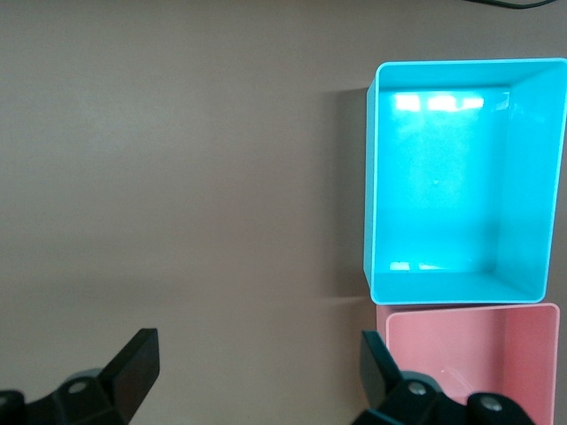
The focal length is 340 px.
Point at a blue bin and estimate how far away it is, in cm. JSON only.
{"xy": [465, 133], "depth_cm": 53.1}
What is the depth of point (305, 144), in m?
0.53
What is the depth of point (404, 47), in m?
0.51
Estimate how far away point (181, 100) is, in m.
0.52
